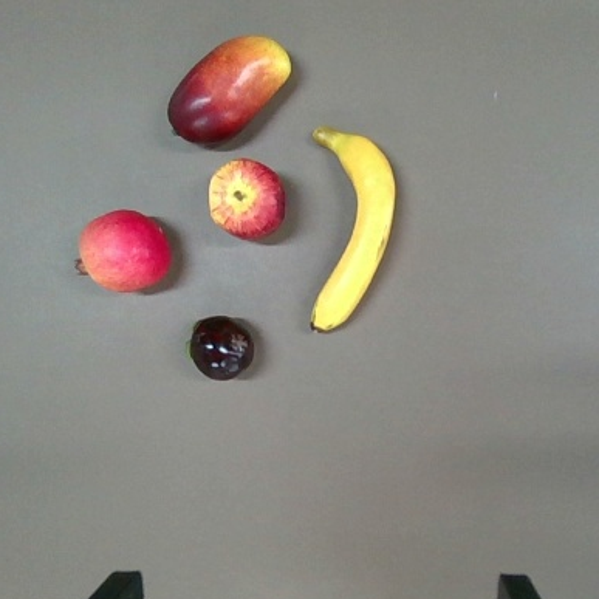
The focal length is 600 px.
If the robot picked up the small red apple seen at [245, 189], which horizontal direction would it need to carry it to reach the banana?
Right

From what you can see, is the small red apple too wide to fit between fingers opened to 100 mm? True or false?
False

